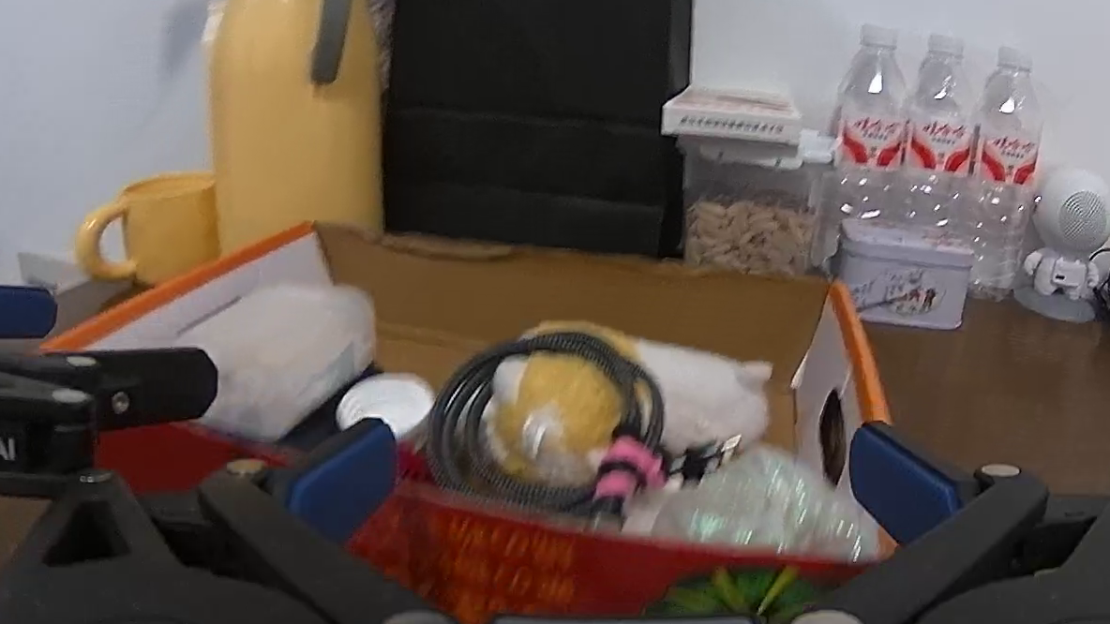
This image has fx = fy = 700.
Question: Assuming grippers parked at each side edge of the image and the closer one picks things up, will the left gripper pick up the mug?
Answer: yes

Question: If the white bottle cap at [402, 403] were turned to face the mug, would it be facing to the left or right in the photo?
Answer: left

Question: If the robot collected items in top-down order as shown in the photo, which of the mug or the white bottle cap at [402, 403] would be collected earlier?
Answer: the mug

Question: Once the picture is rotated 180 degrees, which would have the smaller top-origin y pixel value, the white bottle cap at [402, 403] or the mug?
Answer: the white bottle cap

